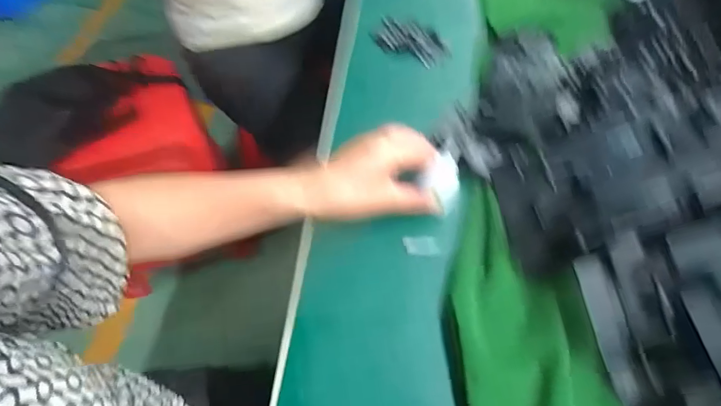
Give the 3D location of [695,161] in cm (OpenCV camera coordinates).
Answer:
(25.9, -3.2, 31.4)

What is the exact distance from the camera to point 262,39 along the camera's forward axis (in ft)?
2.51

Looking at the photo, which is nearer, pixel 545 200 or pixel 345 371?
pixel 345 371

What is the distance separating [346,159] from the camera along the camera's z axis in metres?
0.35

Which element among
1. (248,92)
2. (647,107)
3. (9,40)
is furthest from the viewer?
(9,40)

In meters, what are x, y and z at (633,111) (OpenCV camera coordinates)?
(0.234, -0.079, 0.349)

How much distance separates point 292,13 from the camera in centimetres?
76.8

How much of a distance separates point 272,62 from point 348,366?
617 millimetres

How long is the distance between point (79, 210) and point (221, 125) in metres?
0.61

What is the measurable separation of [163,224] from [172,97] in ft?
1.93

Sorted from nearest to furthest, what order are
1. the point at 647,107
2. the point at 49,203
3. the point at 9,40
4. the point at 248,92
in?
the point at 49,203, the point at 647,107, the point at 248,92, the point at 9,40

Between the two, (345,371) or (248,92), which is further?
(248,92)

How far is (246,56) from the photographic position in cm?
76.4

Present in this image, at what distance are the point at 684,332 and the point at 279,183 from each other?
12.72 inches

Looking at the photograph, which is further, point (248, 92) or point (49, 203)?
point (248, 92)

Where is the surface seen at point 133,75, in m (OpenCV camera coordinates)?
(-0.458, -0.258, 0.821)

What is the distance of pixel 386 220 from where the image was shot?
36.2cm

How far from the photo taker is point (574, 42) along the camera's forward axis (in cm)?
51.9

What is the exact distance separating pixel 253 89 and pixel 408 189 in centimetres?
56.4

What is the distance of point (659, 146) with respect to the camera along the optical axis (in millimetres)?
330

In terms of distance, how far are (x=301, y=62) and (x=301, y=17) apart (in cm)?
9.8

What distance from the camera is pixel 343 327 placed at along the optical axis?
327mm

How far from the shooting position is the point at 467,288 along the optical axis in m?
0.35
